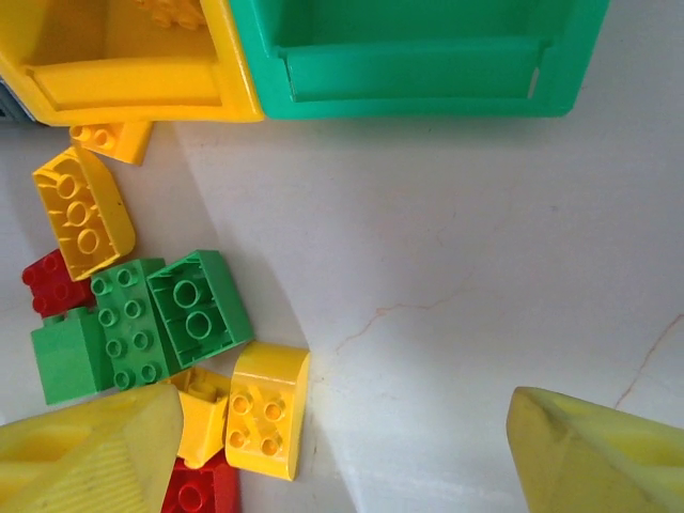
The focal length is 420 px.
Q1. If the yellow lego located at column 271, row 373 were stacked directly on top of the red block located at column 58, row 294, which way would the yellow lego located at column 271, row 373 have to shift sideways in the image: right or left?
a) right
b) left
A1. b)

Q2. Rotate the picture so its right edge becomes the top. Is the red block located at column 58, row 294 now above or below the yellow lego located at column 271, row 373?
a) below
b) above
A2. a)

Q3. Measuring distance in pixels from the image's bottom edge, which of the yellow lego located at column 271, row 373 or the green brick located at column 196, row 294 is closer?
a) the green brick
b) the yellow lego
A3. b)

